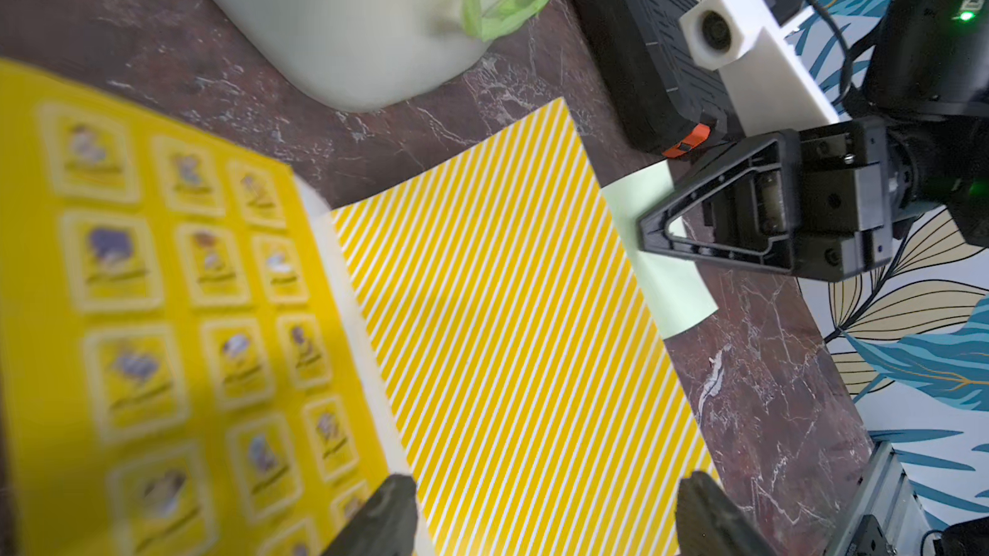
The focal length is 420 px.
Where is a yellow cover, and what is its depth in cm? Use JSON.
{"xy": [553, 438], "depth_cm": 17.4}
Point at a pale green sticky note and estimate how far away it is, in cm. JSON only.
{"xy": [678, 297], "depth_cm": 20.8}
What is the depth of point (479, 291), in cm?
19.1
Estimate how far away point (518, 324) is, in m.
0.18
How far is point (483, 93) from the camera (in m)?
0.37
